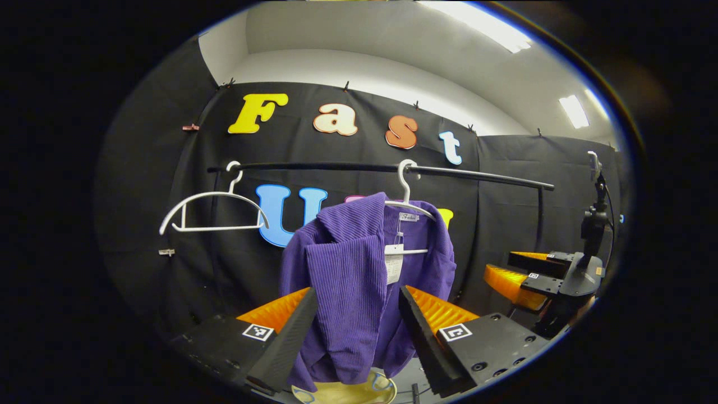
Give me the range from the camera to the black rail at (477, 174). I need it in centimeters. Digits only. 28.2
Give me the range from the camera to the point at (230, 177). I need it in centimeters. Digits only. 68.1
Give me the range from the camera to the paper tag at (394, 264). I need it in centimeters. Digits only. 30.5
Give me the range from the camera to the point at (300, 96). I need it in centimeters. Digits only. 84.8
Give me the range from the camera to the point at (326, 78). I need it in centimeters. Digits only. 101.0
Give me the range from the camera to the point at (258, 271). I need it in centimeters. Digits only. 65.5
